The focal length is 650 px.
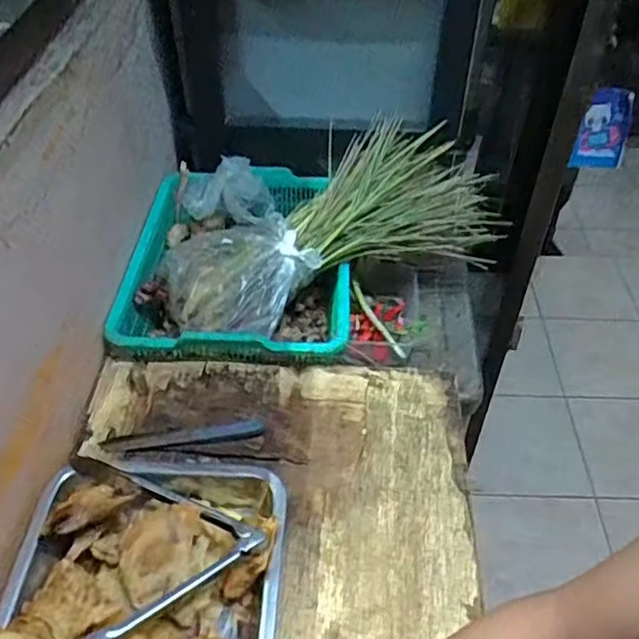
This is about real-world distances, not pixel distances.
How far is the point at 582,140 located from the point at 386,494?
4.400ft

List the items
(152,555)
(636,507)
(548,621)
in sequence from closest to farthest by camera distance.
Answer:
(548,621) → (152,555) → (636,507)

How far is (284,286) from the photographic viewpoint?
83.5 cm

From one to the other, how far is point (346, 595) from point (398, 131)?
0.651 meters

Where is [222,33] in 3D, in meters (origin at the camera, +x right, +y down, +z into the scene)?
(-0.145, -0.426, 0.968)

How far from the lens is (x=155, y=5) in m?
0.907

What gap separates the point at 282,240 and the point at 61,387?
0.332 m

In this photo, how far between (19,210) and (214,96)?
0.507m

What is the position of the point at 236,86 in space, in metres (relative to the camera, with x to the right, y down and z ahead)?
(-0.129, -0.363, 1.013)

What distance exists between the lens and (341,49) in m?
1.051

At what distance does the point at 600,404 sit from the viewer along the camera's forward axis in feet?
5.411

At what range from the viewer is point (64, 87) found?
67.1 cm

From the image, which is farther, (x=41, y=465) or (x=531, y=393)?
(x=531, y=393)

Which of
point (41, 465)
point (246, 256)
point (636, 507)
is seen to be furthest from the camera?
point (636, 507)

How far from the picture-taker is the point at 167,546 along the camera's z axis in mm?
590

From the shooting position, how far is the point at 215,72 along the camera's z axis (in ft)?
3.323

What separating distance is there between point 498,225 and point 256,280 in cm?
34.1

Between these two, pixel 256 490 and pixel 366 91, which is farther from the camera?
pixel 366 91

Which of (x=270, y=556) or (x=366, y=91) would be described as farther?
(x=366, y=91)

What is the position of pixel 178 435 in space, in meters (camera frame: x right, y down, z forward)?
(-0.159, 0.131, 0.737)

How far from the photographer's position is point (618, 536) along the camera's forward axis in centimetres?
146.1

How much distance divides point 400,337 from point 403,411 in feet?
0.517

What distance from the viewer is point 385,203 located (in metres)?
0.891
